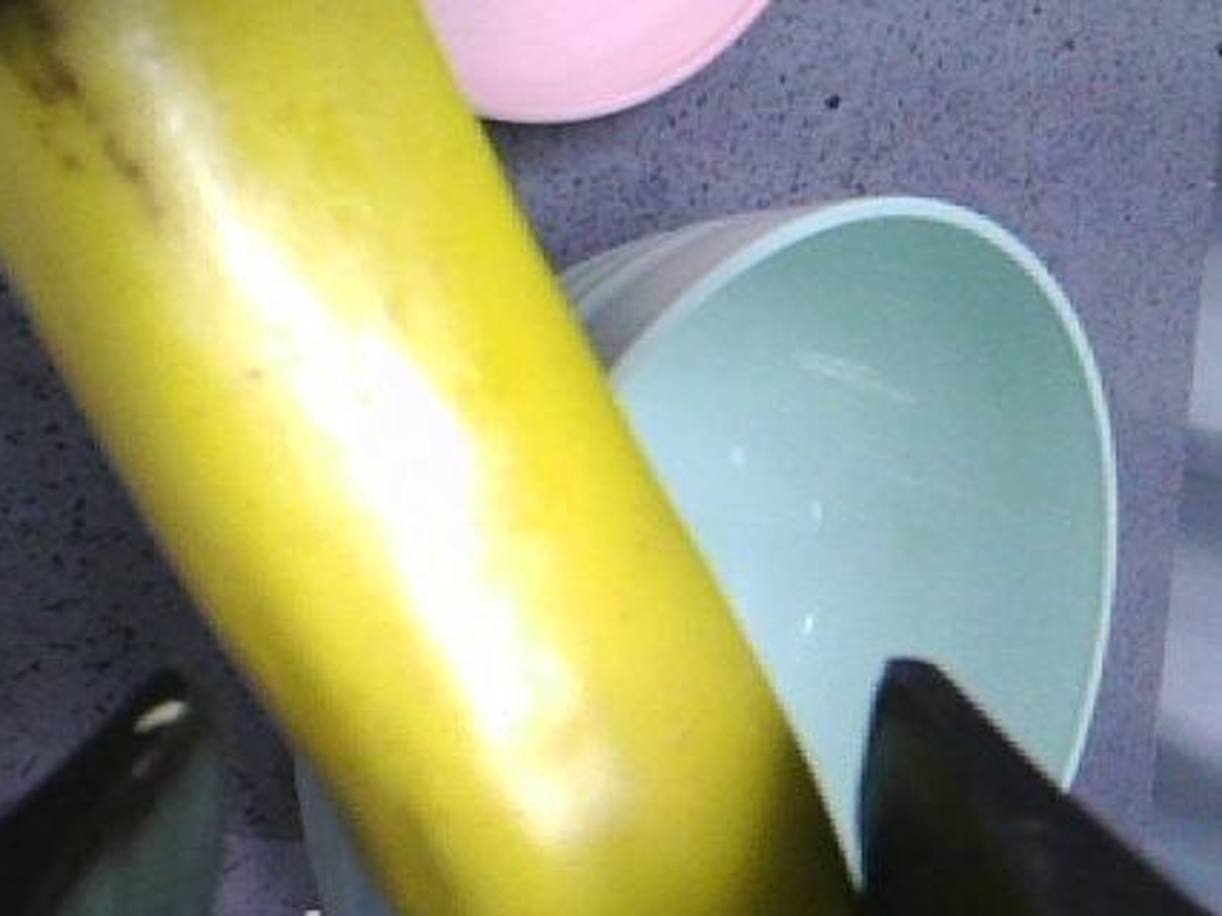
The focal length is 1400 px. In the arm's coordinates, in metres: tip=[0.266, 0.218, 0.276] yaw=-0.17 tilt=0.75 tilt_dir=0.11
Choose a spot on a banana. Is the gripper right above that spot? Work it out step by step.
Banana: at (213, 147)
Where the gripper would land: (540, 763)
Offset right in the image: about -0.022 m
Offset up in the image: about 0.051 m
Image right, in the arm's axes = (cos(yaw), sin(yaw)) = (cos(-0.17), sin(-0.17)) = (0.986, -0.169)
Image up, in the arm's axes = (-sin(yaw), cos(yaw)) = (0.169, 0.986)
Move = offset right * image right + offset up * image up = -0.022 * (0.986, -0.169) + 0.051 * (0.169, 0.986) = (-0.013, 0.054) m
Target = tip + move = (0.266, 0.218) + (-0.013, 0.054) = (0.253, 0.272) m
Distance to move = sqrt((-0.013)^2 + 0.054^2) = 0.056 m
Lined up (within 0.02 m)? 0.056 >= 0.02, so no
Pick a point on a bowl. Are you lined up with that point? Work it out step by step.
Bowl: at (859, 390)
Where the gripper would land: (540, 763)
Offset right in the image: about 0.204 m
Offset up in the image: about -0.010 m, ignoring height (the point only appears above the landing spot because of the viewpoint)
Image right, in the arm's axes = (cos(yaw), sin(yaw)) = (cos(-0.17), sin(-0.17)) = (0.986, -0.169)
Image up, in the arm's axes = (-sin(yaw), cos(yaw)) = (0.169, 0.986)
Move = offset right * image right + offset up * image up = 0.204 * (0.986, -0.169) + (-0.010) * (0.169, 0.986) = (0.199, -0.044) m
Target = tip + move = (0.266, 0.218) + (0.199, -0.044) = (0.465, 0.174) m
Distance to move = sqrt(0.199^2 + (-0.044)^2) = 0.204 m
Lined up (within 0.02 m)? 0.204 >= 0.02, so no
